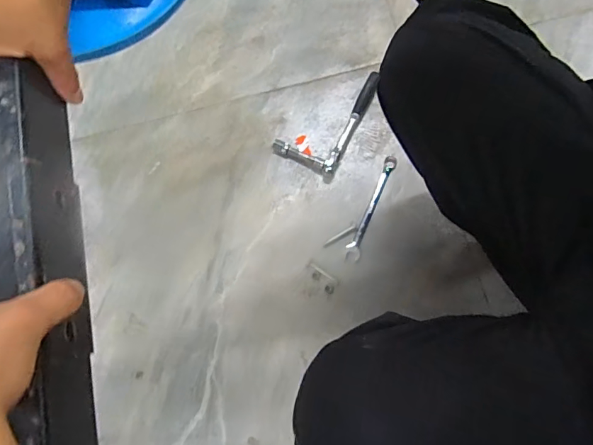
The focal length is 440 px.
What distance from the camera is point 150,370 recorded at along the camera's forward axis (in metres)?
0.69

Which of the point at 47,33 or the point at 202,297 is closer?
the point at 47,33

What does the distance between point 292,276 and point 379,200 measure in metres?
0.19

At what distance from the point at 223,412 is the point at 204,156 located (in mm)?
403

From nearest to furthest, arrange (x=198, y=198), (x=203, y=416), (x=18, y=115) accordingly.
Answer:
(x=18, y=115), (x=203, y=416), (x=198, y=198)

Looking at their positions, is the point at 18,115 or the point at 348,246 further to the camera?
the point at 348,246

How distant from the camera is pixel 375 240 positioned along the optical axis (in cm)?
70.6

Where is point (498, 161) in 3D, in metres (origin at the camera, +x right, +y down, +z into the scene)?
(0.194, -0.059, 0.413)

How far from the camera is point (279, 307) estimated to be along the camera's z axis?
70.8 cm

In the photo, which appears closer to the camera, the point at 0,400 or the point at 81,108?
the point at 0,400

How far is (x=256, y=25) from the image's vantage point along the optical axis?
799mm

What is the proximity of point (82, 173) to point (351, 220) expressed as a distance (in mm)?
448

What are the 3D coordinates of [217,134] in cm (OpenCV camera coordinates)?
(-13.1, -14.7, 75.8)

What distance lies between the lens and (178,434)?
67.2 centimetres

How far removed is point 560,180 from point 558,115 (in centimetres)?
6.2

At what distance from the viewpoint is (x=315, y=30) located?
0.79 meters

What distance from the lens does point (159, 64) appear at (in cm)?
78.0

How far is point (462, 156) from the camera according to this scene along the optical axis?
42.2 centimetres

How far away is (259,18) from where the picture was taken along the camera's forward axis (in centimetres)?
80.1

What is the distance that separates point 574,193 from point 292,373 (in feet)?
1.49

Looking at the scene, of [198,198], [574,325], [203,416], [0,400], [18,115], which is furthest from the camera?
[198,198]

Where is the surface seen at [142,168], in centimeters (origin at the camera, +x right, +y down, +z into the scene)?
(-25.5, -9.0, 76.2)

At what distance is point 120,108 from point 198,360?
0.44m
